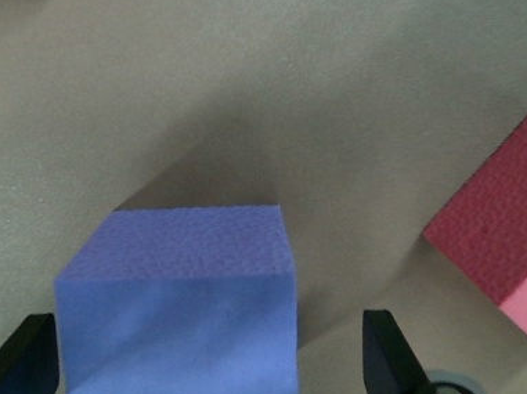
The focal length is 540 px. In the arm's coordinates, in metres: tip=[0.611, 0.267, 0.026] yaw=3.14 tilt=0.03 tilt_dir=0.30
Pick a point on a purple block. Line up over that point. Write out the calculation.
Purple block: at (179, 299)
Going straight down, the gripper lands at: (210, 322)
Error right in the image ≈ -0.005 m
Error up in the image ≈ 0.021 m
Image right, in the arm's axes = (cos(yaw), sin(yaw)) = (cos(3.14), sin(3.14)) = (-1.000, 0.002)
Image up, in the arm's axes = (-sin(yaw), cos(yaw)) = (-0.002, -1.000)
Move = error right × image right + error up × image up = -0.005 × (-1.000, 0.002) + 0.021 × (-0.002, -1.000) = (0.005, -0.021) m
Target = tip + move = (0.611, 0.267) + (0.005, -0.021) = (0.616, 0.246) m
Distance to move = √(0.005² + (-0.021)²) = 0.022 m
Lined up already (within 0.02 m)? 0.022 ≥ 0.02, so no
